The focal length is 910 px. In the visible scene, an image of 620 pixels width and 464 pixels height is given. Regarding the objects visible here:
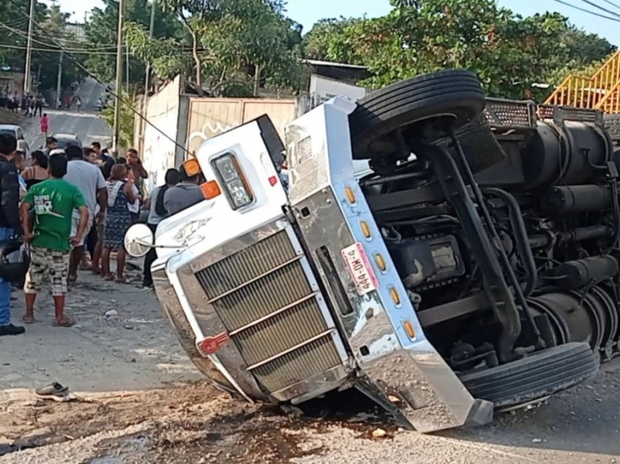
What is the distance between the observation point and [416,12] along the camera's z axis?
20.4 m

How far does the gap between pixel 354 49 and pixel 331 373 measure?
1780 cm

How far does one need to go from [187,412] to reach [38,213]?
321cm

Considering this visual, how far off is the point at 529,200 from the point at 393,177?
209 cm

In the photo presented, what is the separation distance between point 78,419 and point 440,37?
1631 cm

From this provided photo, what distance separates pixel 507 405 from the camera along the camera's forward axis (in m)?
4.94

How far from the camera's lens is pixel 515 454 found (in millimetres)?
4922

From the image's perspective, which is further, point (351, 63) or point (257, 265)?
point (351, 63)

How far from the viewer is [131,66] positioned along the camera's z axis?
183ft

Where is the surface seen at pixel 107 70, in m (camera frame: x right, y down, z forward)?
(-14.03, -11.20, 63.19)

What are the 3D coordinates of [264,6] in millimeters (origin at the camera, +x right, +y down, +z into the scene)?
(-1241, -6144, 24812)

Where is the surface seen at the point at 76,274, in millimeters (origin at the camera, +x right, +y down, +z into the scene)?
(-2740, 500, 10688)

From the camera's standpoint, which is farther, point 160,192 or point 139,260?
point 139,260

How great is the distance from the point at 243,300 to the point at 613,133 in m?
4.80

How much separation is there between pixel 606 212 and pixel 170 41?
22052mm

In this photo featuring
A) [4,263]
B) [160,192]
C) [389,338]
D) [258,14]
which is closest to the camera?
[389,338]

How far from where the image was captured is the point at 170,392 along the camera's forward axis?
6.16 metres

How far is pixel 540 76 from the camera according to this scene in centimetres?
2088

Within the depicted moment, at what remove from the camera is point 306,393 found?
495cm

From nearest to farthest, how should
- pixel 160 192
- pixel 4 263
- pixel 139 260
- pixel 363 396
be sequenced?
pixel 363 396 < pixel 4 263 < pixel 160 192 < pixel 139 260

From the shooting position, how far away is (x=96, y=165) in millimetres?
10742

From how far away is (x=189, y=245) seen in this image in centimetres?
493

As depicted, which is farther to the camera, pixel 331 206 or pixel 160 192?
pixel 160 192
